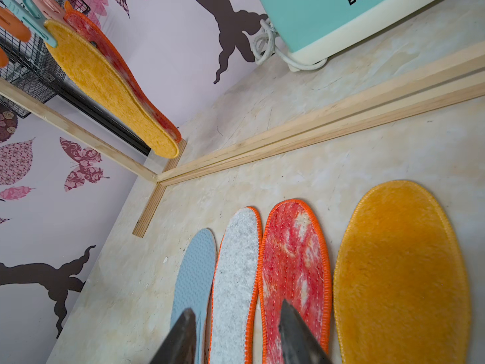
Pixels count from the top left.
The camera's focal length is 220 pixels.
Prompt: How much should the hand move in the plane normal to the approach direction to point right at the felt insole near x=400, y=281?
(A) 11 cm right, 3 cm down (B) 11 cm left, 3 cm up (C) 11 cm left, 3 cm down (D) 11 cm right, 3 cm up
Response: (A)

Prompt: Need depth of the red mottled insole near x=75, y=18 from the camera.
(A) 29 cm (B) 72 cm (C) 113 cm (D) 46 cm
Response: (A)

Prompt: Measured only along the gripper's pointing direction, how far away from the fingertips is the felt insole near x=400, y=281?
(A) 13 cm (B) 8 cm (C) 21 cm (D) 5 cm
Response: (D)

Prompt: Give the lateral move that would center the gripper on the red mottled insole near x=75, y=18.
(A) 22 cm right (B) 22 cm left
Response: (B)

